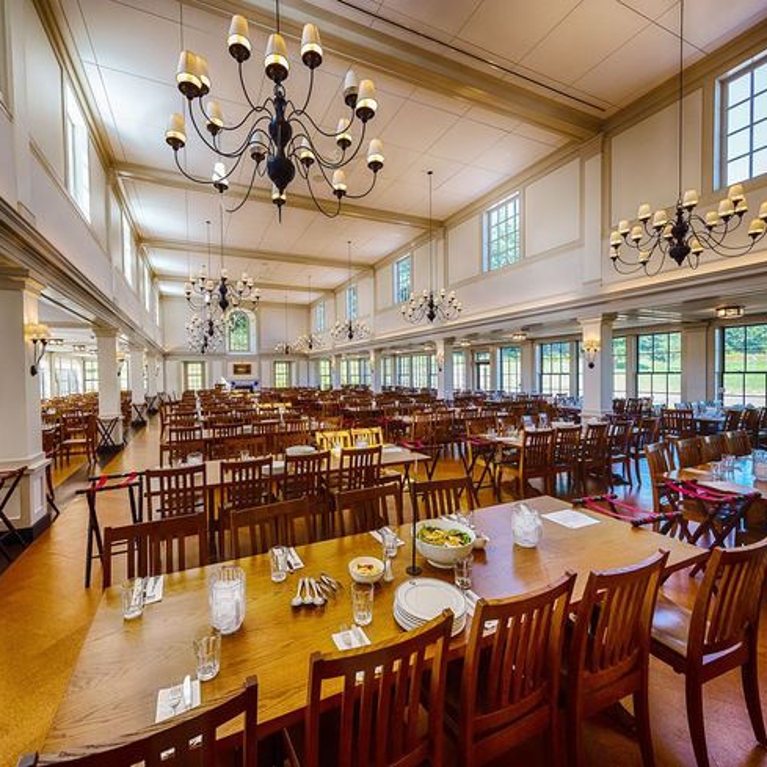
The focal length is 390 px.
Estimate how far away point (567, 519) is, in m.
2.353
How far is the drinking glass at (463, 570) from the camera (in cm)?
166.7
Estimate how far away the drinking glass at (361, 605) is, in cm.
141.4
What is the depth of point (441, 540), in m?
1.750
